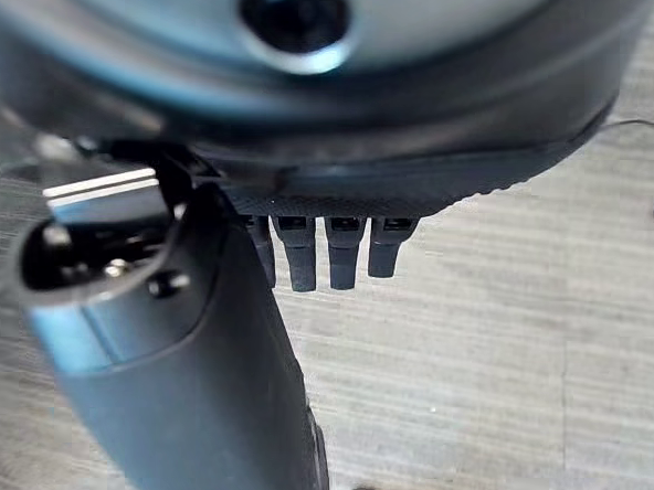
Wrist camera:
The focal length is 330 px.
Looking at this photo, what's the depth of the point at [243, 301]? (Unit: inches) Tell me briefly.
The point at [243, 301] is at a depth of 2.4 inches.
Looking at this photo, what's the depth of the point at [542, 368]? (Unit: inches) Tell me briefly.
The point at [542, 368] is at a depth of 23.4 inches.
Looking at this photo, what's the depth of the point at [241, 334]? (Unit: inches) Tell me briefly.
The point at [241, 334] is at a depth of 2.4 inches.
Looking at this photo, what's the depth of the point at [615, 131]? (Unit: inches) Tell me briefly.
The point at [615, 131] is at a depth of 27.7 inches.
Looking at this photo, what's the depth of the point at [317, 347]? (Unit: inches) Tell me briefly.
The point at [317, 347] is at a depth of 26.4 inches.
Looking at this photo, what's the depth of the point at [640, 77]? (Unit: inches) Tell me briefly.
The point at [640, 77] is at a depth of 28.6 inches.
